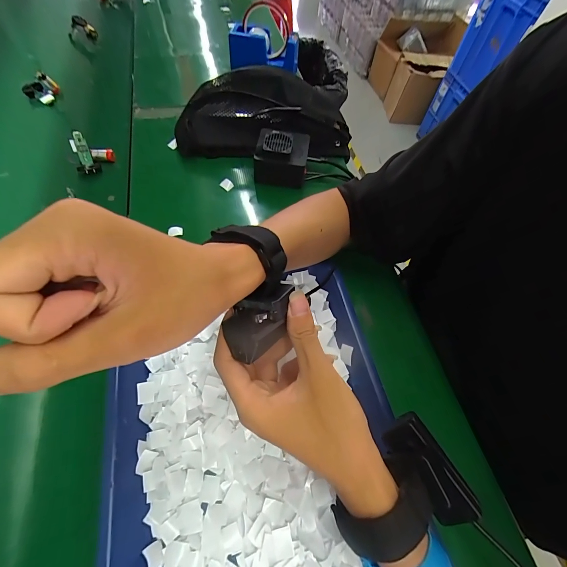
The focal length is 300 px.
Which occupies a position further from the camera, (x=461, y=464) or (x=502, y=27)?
(x=502, y=27)

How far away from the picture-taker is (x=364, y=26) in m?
2.148

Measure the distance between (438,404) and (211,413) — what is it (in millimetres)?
250

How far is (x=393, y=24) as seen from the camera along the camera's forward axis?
6.450 feet

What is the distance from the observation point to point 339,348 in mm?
317

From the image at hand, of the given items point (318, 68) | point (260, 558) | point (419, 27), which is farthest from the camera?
point (419, 27)

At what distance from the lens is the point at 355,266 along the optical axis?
0.366 m

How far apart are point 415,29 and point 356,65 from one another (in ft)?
1.428

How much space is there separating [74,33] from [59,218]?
83.4 centimetres

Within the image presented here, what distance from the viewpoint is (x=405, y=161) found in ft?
0.902

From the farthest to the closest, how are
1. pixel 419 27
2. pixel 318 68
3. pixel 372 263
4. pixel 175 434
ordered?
pixel 419 27 → pixel 318 68 → pixel 372 263 → pixel 175 434

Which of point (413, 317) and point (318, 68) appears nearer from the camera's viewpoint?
point (413, 317)

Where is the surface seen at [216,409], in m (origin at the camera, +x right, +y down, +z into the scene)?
(-0.064, 0.122, 0.285)

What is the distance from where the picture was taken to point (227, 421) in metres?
0.281

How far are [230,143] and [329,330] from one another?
0.345m

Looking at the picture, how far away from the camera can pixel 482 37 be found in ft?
4.496

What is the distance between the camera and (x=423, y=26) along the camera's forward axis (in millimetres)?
1984

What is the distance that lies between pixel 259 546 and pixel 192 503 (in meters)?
0.066

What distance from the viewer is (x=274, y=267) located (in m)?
0.192

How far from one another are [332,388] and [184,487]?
0.173 m

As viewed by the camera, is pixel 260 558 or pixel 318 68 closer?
pixel 260 558

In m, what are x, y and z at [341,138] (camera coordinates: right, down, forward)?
(0.101, -0.254, 0.520)

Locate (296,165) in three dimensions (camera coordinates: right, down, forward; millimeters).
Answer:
(19, -170, 427)
